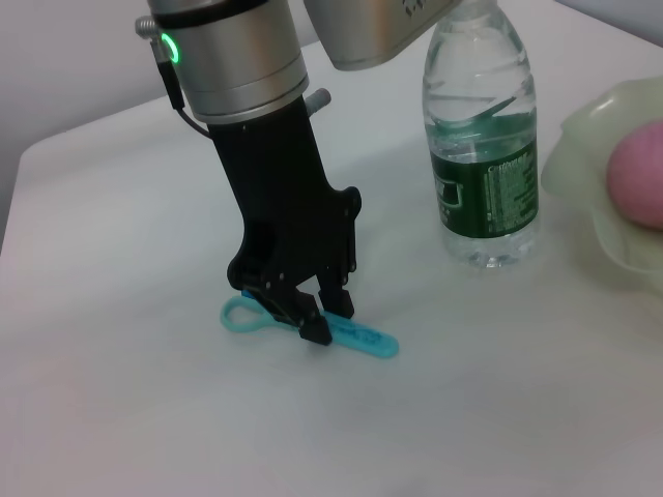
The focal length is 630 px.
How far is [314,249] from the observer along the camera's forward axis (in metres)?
0.318

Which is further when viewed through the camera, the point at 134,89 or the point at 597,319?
the point at 134,89

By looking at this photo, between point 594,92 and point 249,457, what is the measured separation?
0.396 metres

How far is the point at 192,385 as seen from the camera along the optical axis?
0.370 m

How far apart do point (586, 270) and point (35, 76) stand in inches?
23.24

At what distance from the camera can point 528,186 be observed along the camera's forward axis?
1.160 ft

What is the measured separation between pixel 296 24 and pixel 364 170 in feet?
1.048

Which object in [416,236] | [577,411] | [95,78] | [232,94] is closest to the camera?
[232,94]

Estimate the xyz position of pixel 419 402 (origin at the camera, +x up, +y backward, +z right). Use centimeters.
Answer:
(-7.9, -32.5, 4.2)

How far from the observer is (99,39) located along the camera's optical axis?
675 millimetres

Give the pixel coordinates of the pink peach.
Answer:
(641, 171)

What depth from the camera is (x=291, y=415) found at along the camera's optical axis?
337mm

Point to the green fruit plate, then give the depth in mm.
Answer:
(591, 207), 336 mm

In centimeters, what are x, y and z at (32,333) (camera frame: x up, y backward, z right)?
(-5.8, -44.2, -21.3)

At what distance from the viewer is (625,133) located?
40.1cm

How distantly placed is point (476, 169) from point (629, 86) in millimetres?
148

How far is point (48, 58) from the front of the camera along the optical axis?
66.7 centimetres

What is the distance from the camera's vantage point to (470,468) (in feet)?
0.957

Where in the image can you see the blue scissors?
(365, 338)

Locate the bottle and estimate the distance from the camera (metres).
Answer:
(482,176), 0.341 metres

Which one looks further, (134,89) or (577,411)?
(134,89)
